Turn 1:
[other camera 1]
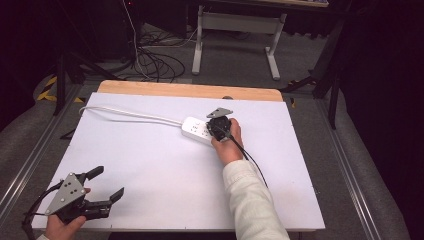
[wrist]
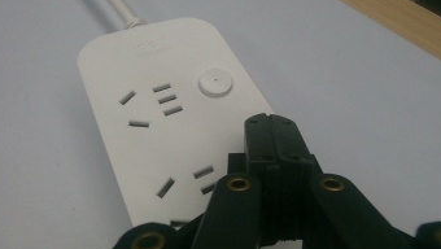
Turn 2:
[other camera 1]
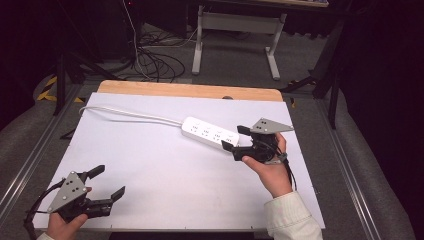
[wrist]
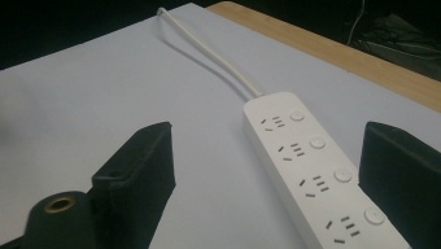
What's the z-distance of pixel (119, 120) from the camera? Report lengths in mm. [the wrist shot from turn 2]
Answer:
364 millimetres
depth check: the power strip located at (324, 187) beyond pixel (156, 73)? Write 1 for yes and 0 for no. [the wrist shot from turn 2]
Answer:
0
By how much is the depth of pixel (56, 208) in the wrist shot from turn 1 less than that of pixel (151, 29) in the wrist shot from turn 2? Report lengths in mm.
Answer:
426 millimetres
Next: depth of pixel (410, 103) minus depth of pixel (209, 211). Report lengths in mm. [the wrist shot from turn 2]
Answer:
80 millimetres
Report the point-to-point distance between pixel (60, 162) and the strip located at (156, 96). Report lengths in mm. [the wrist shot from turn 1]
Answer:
57 millimetres
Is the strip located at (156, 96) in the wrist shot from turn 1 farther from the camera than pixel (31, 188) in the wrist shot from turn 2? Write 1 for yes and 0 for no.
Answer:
0
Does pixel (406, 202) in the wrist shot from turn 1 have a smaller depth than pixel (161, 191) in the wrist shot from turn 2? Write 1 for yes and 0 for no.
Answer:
0
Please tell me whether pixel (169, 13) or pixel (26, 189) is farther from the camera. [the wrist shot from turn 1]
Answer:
pixel (169, 13)
